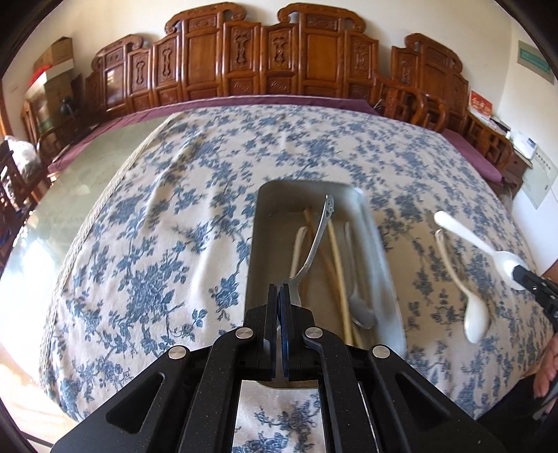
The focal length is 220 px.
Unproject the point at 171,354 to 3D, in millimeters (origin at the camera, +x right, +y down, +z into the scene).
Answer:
(-38, 42, 61)

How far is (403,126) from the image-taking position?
0.56 meters

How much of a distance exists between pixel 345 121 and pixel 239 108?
0.32 metres

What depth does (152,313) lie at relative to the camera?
18.8cm

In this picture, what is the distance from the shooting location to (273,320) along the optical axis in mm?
91

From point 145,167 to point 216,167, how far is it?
0.537 ft

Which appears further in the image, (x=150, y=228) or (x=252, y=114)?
(x=252, y=114)

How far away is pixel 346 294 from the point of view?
210 mm

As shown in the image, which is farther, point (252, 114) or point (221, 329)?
point (252, 114)

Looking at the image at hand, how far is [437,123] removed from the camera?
0.64 meters

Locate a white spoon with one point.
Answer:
[473,307]

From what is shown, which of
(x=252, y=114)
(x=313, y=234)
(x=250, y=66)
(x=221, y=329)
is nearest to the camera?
(x=221, y=329)

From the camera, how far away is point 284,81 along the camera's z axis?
3.261ft

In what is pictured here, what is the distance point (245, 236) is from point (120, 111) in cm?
160.2

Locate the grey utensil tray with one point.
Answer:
(260,209)

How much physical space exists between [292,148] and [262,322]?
36.9 cm

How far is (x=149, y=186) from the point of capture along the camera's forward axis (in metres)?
0.32

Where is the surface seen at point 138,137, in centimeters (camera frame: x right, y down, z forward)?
(-39.5, -28.1, 46.4)

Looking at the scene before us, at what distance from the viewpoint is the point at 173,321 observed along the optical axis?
185 millimetres

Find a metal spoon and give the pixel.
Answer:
(316, 240)
